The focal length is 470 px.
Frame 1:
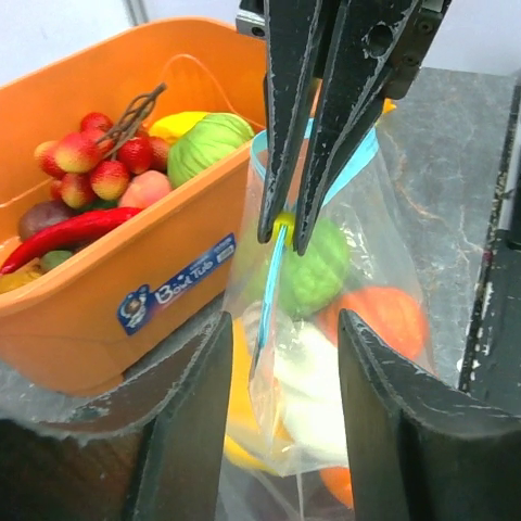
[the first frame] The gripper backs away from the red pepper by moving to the right.
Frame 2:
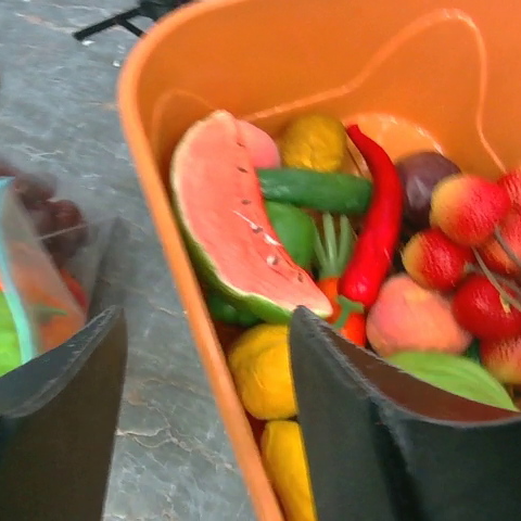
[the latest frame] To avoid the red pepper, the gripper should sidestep left.
